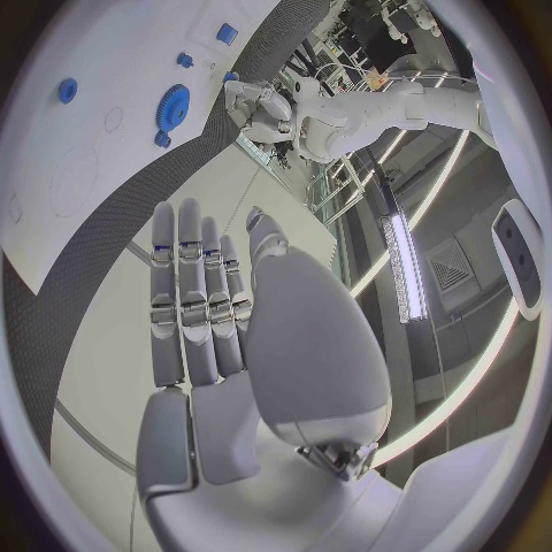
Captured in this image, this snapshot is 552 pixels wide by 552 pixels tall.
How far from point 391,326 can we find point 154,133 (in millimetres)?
2635

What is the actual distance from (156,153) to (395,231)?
80.5 cm

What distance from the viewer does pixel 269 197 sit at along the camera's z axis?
1314mm

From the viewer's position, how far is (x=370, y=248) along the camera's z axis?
8.029ft

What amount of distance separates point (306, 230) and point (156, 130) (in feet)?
4.405

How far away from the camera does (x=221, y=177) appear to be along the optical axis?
1.191 m

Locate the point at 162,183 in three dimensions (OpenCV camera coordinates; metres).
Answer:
(-0.249, -0.171, 0.284)

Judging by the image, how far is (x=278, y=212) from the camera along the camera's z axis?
1338 millimetres

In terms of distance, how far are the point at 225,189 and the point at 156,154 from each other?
1.170 metres

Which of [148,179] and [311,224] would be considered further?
[311,224]

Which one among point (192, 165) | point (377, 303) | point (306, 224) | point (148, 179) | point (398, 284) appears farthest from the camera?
point (377, 303)

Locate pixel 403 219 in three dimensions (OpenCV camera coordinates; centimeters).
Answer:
(56.4, -19.6, 50.9)

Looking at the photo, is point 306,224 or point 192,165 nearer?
point 192,165

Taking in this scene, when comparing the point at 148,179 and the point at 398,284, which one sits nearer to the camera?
the point at 148,179

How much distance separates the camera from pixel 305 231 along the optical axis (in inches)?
54.84

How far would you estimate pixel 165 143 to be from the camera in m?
0.170

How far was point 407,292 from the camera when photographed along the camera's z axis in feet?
1.545

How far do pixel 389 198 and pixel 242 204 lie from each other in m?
1.158

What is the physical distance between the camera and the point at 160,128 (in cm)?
15.1

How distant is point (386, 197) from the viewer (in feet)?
1.878

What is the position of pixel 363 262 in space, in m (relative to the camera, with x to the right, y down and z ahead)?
(1.665, -0.192, 2.510)

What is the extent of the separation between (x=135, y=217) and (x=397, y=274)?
84.6 cm

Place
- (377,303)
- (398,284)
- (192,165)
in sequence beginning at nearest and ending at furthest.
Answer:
(192,165) → (398,284) → (377,303)
